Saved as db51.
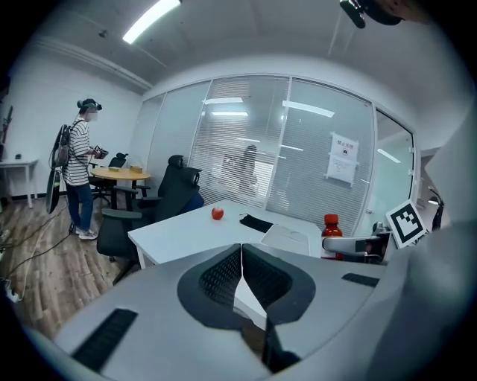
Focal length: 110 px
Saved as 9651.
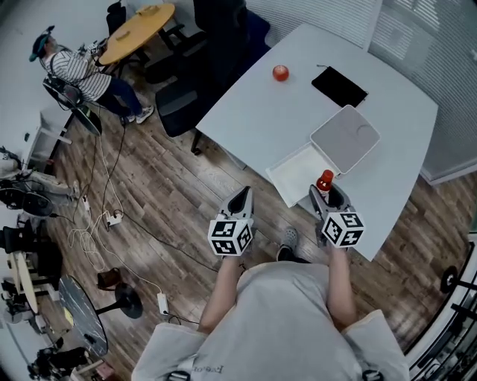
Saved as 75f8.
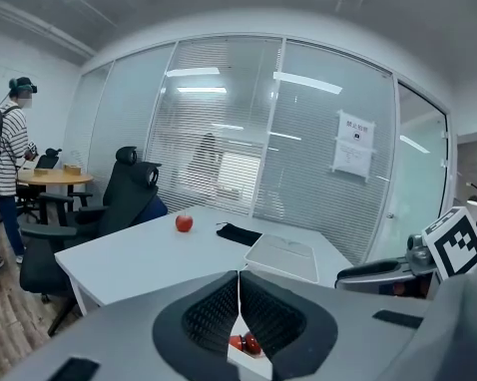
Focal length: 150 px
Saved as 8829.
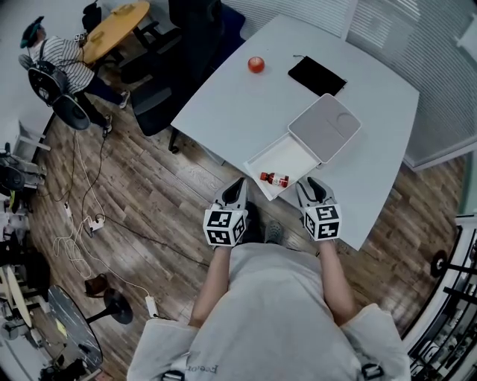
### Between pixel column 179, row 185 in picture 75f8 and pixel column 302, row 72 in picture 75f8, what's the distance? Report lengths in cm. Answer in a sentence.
The distance of pixel column 179, row 185 in picture 75f8 from pixel column 302, row 72 in picture 75f8 is about 137.9 cm.

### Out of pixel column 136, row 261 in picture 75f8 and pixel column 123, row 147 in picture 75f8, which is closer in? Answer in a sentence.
Of pixel column 136, row 261 in picture 75f8 and pixel column 123, row 147 in picture 75f8, the camera is closer to pixel column 136, row 261 in picture 75f8.

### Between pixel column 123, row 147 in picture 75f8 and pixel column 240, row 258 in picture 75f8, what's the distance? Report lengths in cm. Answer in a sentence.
The real-world distance between pixel column 123, row 147 in picture 75f8 and pixel column 240, row 258 in picture 75f8 is approximately 146.7 cm.

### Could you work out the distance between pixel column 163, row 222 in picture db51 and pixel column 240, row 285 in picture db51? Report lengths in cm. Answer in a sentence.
The Euclidean distance from pixel column 163, row 222 in picture db51 to pixel column 240, row 285 in picture db51 measures 44.4 cm.

